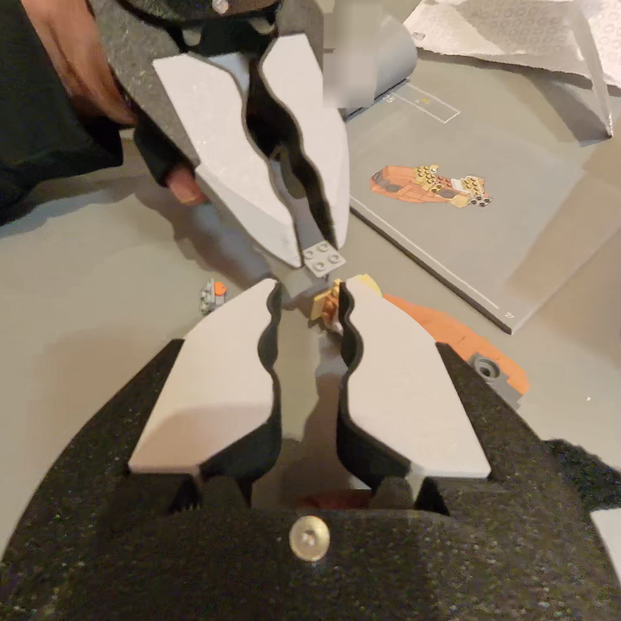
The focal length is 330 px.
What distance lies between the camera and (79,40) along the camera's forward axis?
5.76 inches

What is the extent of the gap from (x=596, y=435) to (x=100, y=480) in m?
0.188

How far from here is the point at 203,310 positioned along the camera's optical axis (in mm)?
188

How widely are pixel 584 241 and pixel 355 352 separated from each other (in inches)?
7.11

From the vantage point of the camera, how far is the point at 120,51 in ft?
0.389

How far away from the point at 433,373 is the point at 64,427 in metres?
0.181

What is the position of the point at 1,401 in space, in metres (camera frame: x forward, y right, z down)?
(0.177, -0.164, 0.048)

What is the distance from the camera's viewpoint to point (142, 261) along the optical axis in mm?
212

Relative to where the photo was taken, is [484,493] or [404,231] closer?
[484,493]

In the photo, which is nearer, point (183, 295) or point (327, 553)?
point (327, 553)

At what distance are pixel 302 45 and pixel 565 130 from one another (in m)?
0.205

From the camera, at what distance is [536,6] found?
242 mm

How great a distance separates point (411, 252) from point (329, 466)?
0.124 meters

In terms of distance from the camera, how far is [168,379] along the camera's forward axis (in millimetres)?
81

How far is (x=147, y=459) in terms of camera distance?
2.52 inches

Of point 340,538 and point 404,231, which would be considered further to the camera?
point 404,231

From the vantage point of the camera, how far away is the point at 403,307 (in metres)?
0.167

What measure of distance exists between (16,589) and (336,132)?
0.534 feet

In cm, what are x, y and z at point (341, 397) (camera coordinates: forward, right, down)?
(7.8, 0.7, 2.0)

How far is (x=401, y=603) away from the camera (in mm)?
44

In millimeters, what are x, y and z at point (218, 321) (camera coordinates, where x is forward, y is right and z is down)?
(101, -28, 3)
